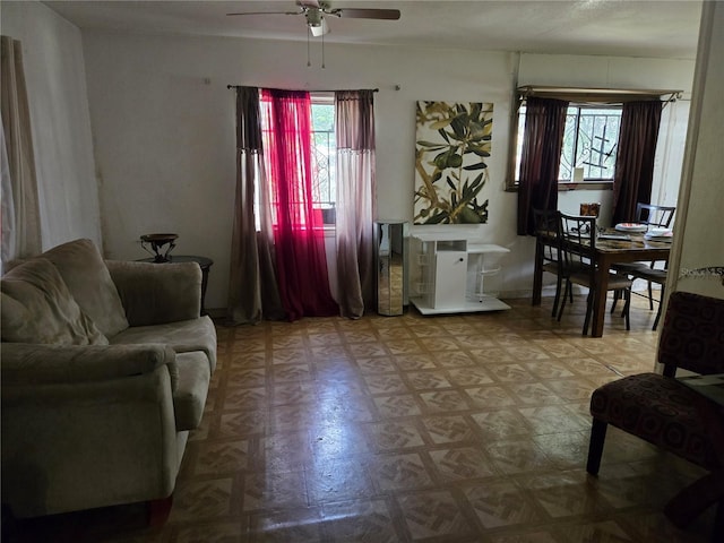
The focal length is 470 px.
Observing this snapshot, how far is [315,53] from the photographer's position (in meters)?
4.07

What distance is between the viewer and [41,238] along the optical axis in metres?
2.71

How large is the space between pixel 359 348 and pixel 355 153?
174cm

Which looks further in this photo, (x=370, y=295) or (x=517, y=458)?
(x=370, y=295)

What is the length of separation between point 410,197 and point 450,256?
0.70m

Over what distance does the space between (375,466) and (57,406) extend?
129cm

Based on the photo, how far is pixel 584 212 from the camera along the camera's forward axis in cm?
482

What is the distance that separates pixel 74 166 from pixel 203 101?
3.77ft

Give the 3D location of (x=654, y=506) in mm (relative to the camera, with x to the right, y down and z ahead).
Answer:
(1177, 945, 1903)

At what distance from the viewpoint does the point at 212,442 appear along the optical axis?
2316mm

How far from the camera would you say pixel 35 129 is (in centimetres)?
287

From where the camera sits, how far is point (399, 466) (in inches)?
84.2

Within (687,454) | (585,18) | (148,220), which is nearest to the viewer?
(687,454)

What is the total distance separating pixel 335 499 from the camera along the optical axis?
1.94 m

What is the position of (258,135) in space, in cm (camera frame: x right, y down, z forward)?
(-87, -114, 396)

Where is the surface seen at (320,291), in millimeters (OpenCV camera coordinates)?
(-380, 182, 4355)

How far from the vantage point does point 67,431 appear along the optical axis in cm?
162

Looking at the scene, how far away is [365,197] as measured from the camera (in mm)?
4270

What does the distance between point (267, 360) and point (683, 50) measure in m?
4.61

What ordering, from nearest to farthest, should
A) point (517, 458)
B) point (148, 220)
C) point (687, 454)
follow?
point (687, 454), point (517, 458), point (148, 220)

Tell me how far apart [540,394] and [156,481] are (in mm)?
2138

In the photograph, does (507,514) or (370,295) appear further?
(370,295)

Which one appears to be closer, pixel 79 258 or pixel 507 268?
pixel 79 258
